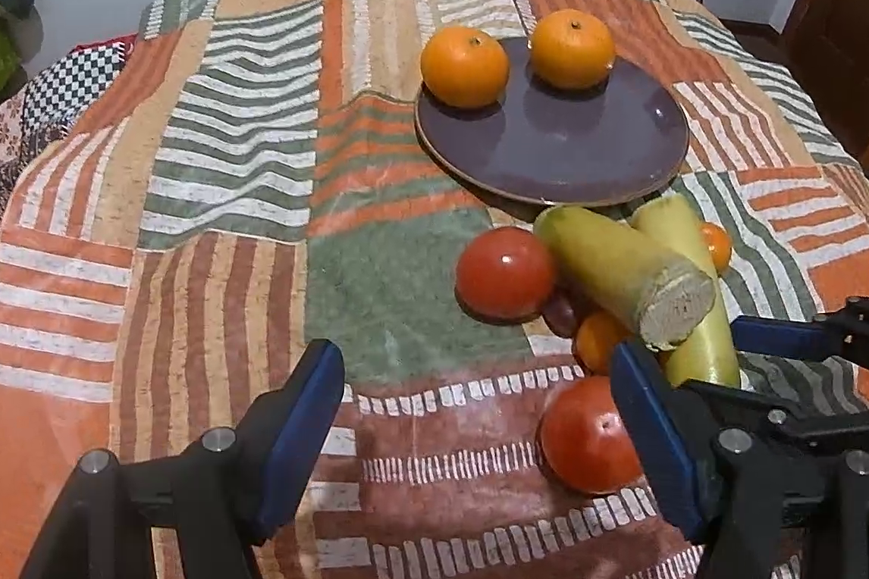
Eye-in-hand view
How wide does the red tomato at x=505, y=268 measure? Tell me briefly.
The breadth of the red tomato at x=505, y=268 is about 0.047m.
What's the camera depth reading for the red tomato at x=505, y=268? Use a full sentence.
From where the picture was taken, the red tomato at x=505, y=268 is about 0.212m away.
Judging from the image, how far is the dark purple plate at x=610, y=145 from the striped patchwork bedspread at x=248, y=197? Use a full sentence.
The dark purple plate at x=610, y=145 and the striped patchwork bedspread at x=248, y=197 are 0.242m apart.
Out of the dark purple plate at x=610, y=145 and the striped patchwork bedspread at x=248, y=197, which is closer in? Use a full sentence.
In the comparison between the dark purple plate at x=610, y=145 and the striped patchwork bedspread at x=248, y=197, the closer to the camera is the striped patchwork bedspread.
